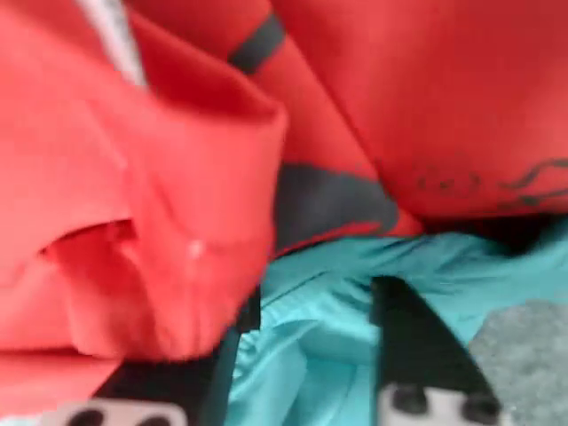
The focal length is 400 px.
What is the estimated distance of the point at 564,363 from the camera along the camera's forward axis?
179 mm

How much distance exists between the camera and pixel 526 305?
0.543ft

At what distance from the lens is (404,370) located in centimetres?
8.2

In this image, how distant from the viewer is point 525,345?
174 millimetres

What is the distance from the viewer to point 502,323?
0.17 m

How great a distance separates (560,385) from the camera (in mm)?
185

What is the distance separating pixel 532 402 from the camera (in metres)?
0.19

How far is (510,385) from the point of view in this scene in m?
0.18

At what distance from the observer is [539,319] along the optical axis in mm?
169
